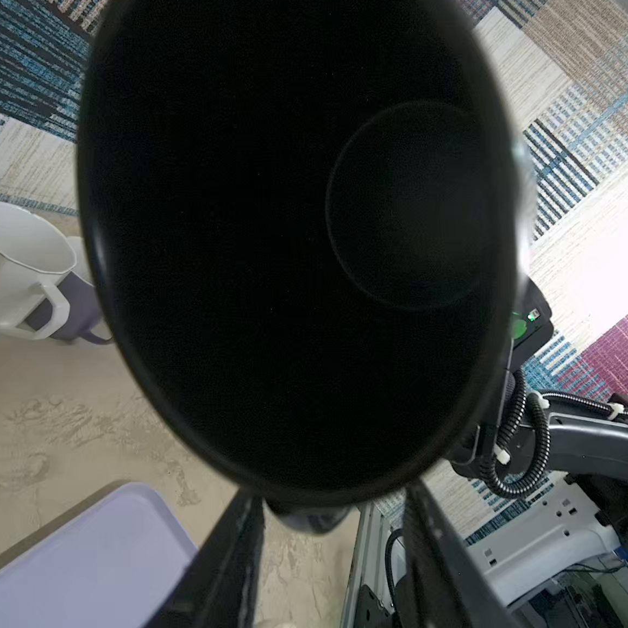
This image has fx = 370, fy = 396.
[request] Relative to the gripper, is the white mug located at (1, 262) on the left? Answer yes or no.
[reply] yes
[request] how far is the white mug located at (1, 262) in front of gripper along the direction its pointing
Report lengths in cm. No need to be exact.
[reply] 23 cm
